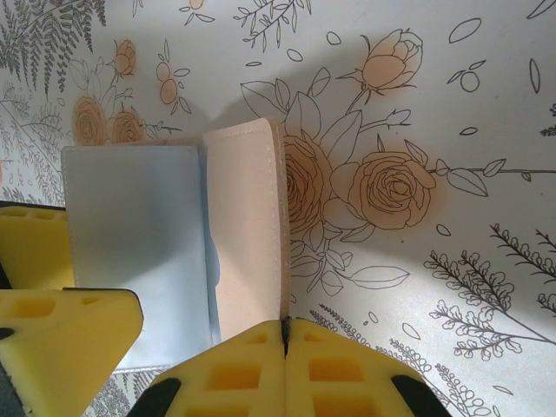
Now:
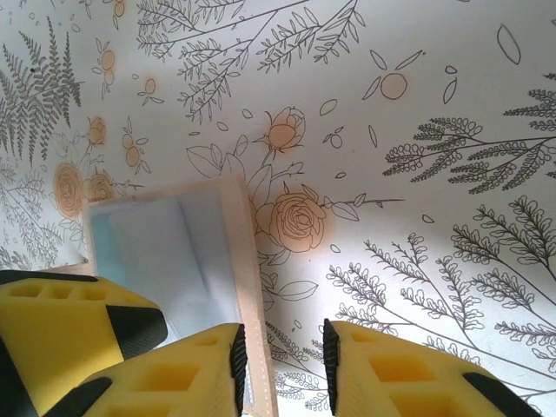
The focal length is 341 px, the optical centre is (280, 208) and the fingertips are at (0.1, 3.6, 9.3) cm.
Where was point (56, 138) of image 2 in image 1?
[76, 66]
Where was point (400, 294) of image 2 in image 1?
[535, 301]
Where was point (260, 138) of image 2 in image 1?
[349, 73]
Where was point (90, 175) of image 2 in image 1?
[115, 113]
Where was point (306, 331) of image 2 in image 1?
[383, 327]
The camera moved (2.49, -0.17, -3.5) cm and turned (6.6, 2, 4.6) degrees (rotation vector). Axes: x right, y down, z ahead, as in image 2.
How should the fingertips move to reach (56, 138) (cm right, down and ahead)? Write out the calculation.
Same point in image 1: (76, 66)
Lens distortion: small
With the camera's turn undone = (76, 66) rotated by (-6.6, -2, -4.6) degrees = (58, 124)
Parallax in y = 124 − 138 = -14 px
Pixels from centre = 124 − 208 = -84 px
Depth = (focal length × move down − pixels from centre × move ahead) / parallax = (341 × (-0.17) − (-84) × (-3.5)) / (-14) = (-57.97 − 294) / (-14) = -351.97 / (-14) = 25.1 cm
Right of the camera ≈ -16.7 cm
Down from the camera ≈ -5.2 cm
Offset = (right, down, depth) − fingertips = (-16.7, -5.2, 25.1) − (0.1, 3.6, 9.3) = (-16.8, -8.8, 15.8) cm
Between the fingers? no
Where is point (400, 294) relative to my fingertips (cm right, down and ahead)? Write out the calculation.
Same point in image 1: (535, 301)
Lens distortion: small
With the camera's turn undone = (535, 301) rotated by (-6.6, -2, -4.6) degrees = (534, 321)
Parallax in x = 534 − 400 = 134 px
Pixels from centre = 534 − 280 = 254 px
Depth = (focal length × move right − pixels from centre × move ahead) / parallax = (341 × 2.49 − 254 × (-3.5)) / 134 = (849.09 − (-889)) / 134 = 1738.09 / 134 = 13.0 cm
Right of the camera = (x − centre x) × depth / focal length = (400 − 280) × 13.0 / 341 = 4.6 cm
Down from the camera = (y − centre y) × depth / focal length = (294 − 208) × 13.0 / 341 = 3.3 cm
Offset = (right, down, depth) − fingertips = (4.6, 3.3, 13.0) − (0.1, 3.6, 9.3) = (4.5, -0.3, 3.7) cm
Between the fingers? no
